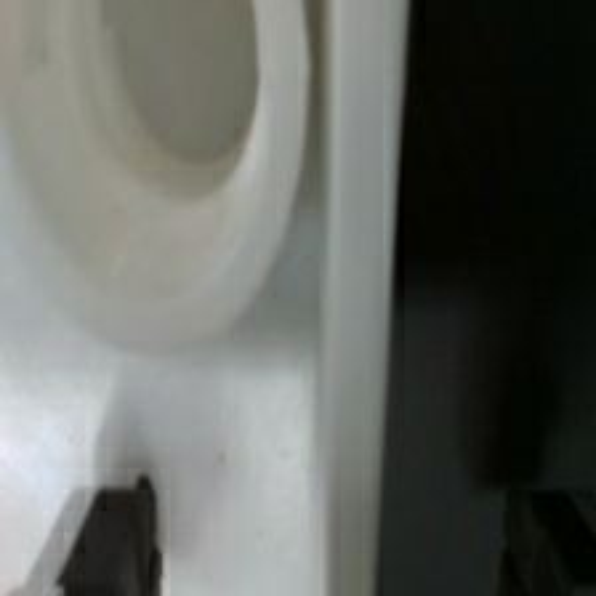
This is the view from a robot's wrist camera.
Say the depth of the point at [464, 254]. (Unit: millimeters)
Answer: 84 mm or so.
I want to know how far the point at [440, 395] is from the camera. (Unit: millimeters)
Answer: That's 91 mm.
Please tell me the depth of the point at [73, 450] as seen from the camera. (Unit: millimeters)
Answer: The point at [73, 450] sits about 94 mm away.
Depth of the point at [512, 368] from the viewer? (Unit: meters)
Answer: Depth: 0.090 m.
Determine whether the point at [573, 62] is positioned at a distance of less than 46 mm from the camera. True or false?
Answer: false
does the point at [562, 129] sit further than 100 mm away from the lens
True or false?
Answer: false
